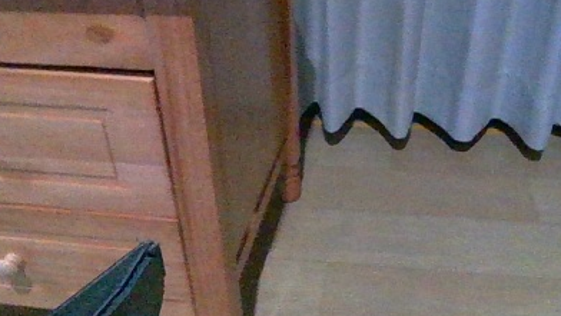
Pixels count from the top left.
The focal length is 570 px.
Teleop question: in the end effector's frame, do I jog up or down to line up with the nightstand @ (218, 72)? down
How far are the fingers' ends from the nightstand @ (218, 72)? 40.9 centimetres
